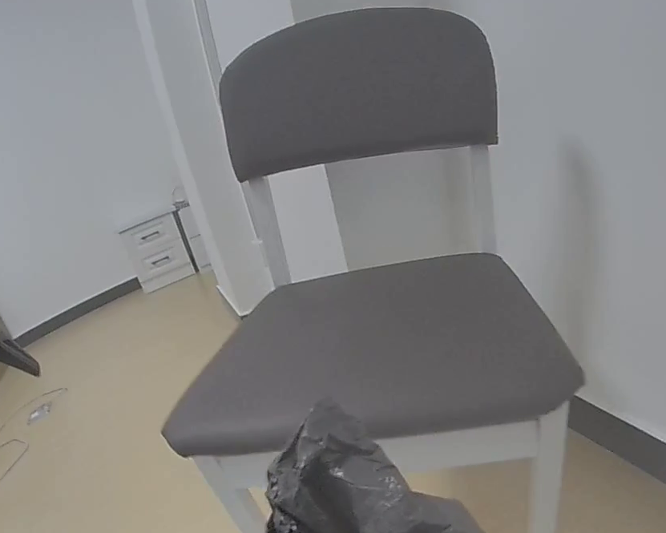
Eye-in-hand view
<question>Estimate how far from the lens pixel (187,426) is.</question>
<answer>349 millimetres</answer>
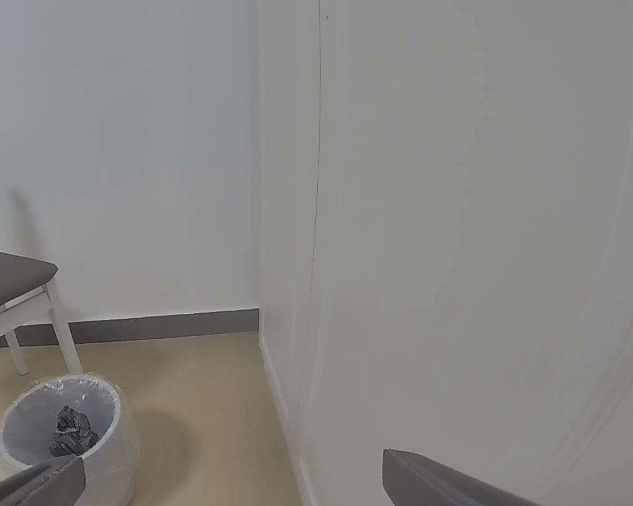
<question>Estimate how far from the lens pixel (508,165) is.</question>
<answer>153 millimetres</answer>
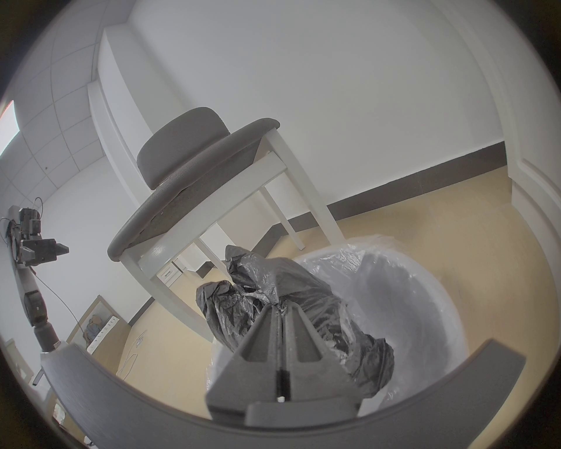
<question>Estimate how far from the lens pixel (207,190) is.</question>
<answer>238 millimetres</answer>
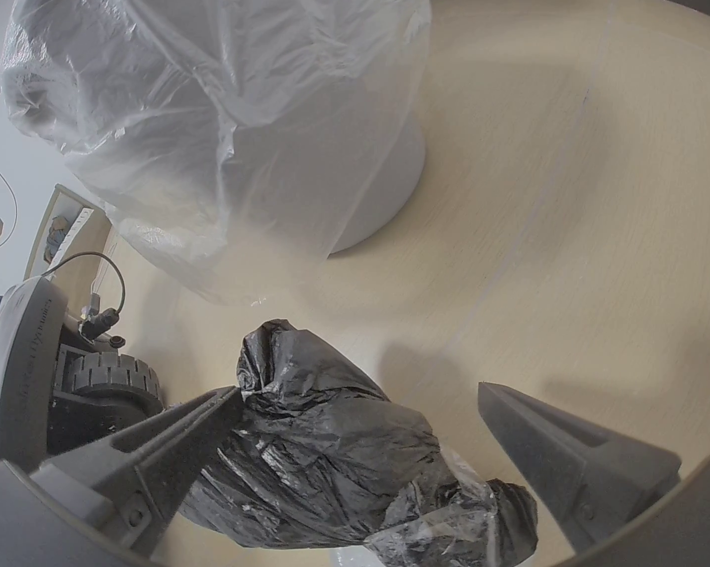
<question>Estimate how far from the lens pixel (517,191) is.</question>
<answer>158 millimetres</answer>
